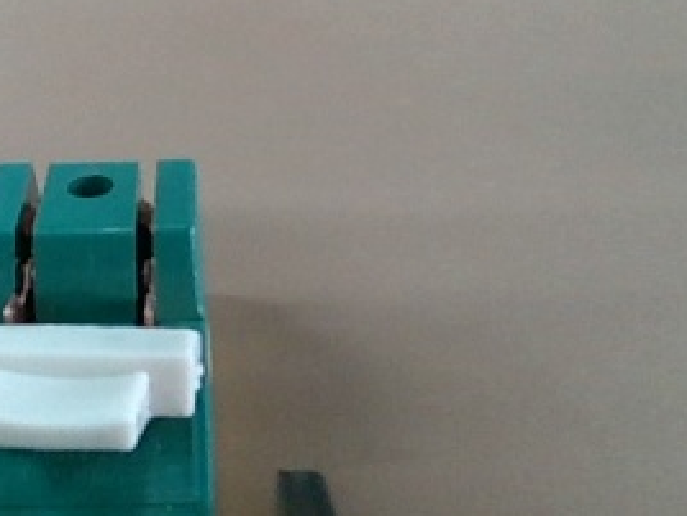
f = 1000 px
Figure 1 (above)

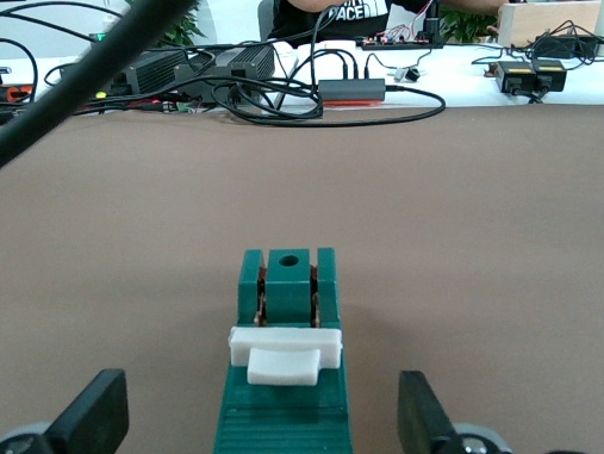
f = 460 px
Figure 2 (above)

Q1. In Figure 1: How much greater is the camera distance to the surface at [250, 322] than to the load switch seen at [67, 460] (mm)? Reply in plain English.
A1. The distance from the camera to the surface at [250, 322] exceeds that to the load switch seen at [67, 460] by 85 mm.

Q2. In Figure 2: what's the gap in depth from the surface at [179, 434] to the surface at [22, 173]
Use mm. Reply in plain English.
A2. The surface at [22, 173] sits deeper in the scene than the surface at [179, 434], by 267 mm.

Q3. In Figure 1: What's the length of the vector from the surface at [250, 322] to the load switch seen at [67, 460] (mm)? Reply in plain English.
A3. Straight-line distance, the surface at [250, 322] to the load switch seen at [67, 460]: 88 mm.

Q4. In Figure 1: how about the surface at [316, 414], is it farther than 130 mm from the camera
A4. Yes.

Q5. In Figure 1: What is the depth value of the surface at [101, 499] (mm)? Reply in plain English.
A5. From where the picture was taken, the surface at [101, 499] is about 144 mm away.

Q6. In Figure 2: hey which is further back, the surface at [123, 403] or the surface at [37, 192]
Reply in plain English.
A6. Between the surface at [123, 403] and the surface at [37, 192], the object deeper in the scene is the surface at [37, 192].

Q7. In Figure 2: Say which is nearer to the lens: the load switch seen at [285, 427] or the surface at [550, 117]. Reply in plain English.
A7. Of the surface at [550, 117] and the load switch seen at [285, 427], the one nearer the lens is the load switch seen at [285, 427].

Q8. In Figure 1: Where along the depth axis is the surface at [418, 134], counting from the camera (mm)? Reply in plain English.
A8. The surface at [418, 134] has a depth from the camera of 322 mm.

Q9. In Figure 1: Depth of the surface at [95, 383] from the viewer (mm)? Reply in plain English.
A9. The distance between the lens and the surface at [95, 383] is 143 mm.

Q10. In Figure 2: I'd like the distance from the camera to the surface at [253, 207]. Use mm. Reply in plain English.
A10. From the lens, the surface at [253, 207] is about 360 mm away.

